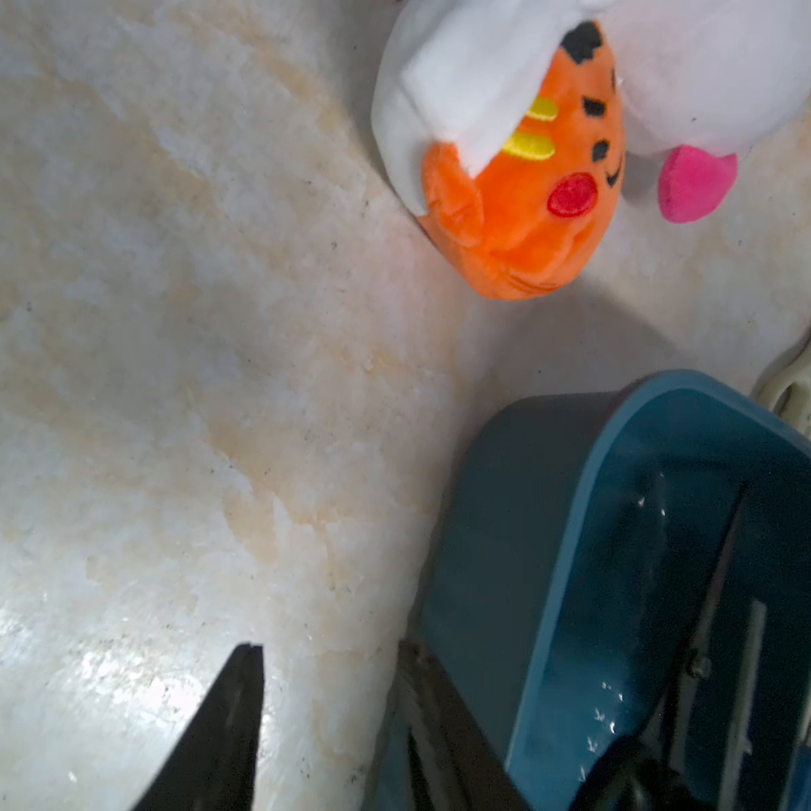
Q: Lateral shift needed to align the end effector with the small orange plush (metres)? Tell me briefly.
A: Close to 0.051 m right.
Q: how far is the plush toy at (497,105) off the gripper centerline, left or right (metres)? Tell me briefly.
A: Estimate: 0.040 m right.
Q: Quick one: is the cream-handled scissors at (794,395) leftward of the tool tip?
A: nope
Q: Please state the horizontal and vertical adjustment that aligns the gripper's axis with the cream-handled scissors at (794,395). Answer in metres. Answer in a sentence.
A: Move 0.289 m right and 0.035 m down.
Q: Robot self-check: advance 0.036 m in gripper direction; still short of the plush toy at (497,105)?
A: yep
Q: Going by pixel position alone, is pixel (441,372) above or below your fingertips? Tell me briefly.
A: Pixel (441,372) appears above the fingertips in the photo.
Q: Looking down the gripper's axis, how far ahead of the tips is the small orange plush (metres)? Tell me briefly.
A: Still 0.075 m.
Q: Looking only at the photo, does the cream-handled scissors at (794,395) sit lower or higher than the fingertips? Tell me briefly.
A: The cream-handled scissors at (794,395) is higher in the photo.
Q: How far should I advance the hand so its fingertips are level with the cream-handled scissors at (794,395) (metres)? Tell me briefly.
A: Close to 0.196 m.
